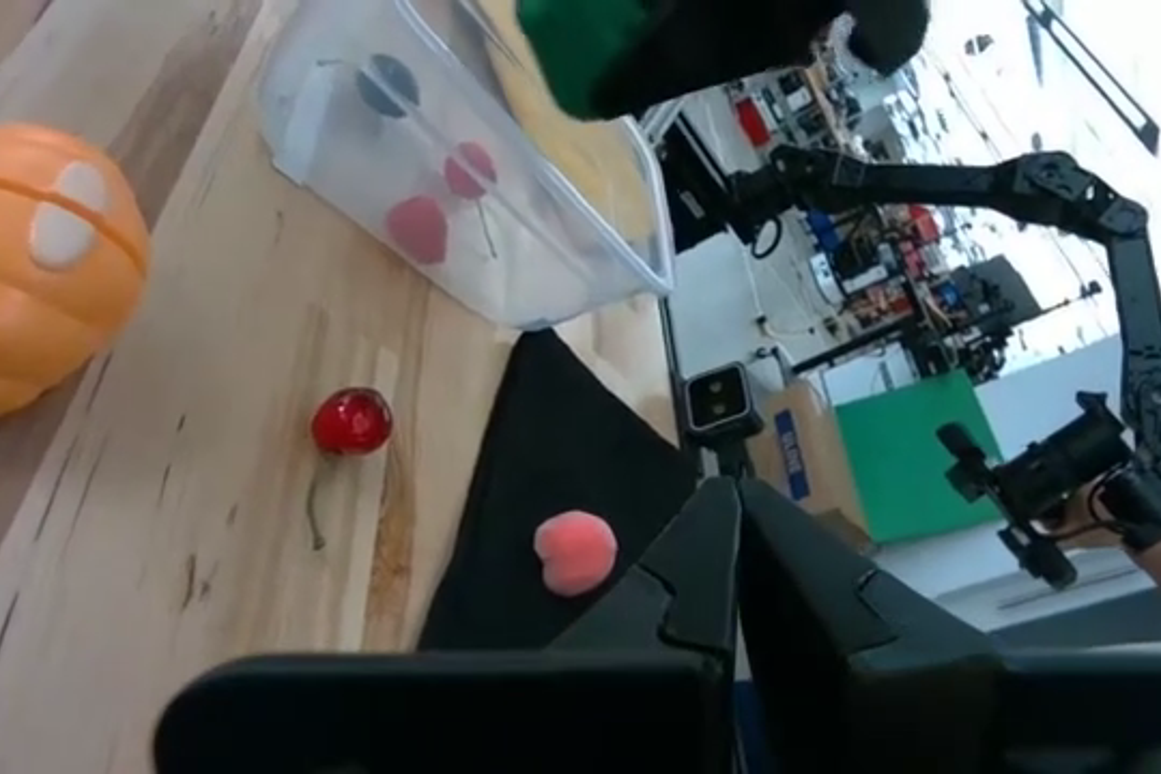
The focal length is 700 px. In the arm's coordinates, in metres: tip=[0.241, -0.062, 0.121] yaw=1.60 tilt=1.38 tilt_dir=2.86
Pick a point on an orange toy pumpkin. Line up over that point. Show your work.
Orange toy pumpkin: pixel (69, 233)
Spot straight below the gripper: (198, 723)
Gap right in the image ~ -0.087 m
Gap up in the image ~ 0.061 m
Image right, in the arm's axes = (cos(yaw), sin(yaw)) = (cos(1.60), sin(1.60)) = (-0.029, 1.000)
Image up, in the arm's axes = (-sin(yaw), cos(yaw)) = (-1.000, -0.029)
Move = gap right * image right + gap up * image up = -0.087 * (-0.029, 1.000) + 0.061 * (-1.000, -0.029) = (-0.058, -0.089) m
Goal = tip + move = (0.241, -0.062) + (-0.058, -0.089) = (0.183, -0.151) m
Length of the move = sqrt((-0.058)**2 + (-0.089)**2) = 0.106 m
Lined up before moving (within 0.02 m)? 0.106 >= 0.02, so no
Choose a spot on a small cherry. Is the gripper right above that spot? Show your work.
Small cherry: pixel (351, 420)
Spot straight below the gripper: (198, 723)
Gap right in the image ~ -0.009 m (measured in the arm's xy plane; from this camera angle, the point appears right of the landing spot)
Gap up in the image ~ 0.085 m
Image right, in the arm's axes = (cos(yaw), sin(yaw)) = (cos(1.60), sin(1.60)) = (-0.029, 1.000)
Image up, in the arm's axes = (-sin(yaw), cos(yaw)) = (-1.000, -0.029)
Move = gap right * image right + gap up * image up = -0.009 * (-0.029, 1.000) + 0.085 * (-1.000, -0.029) = (-0.085, -0.011) m
Goal = tip + move = (0.241, -0.062) + (-0.085, -0.011) = (0.156, -0.073) m
Length of the move = sqrt((-0.085)**2 + (-0.011)**2) = 0.086 m
Lined up (within 0.02 m)? 0.086 >= 0.02, so no
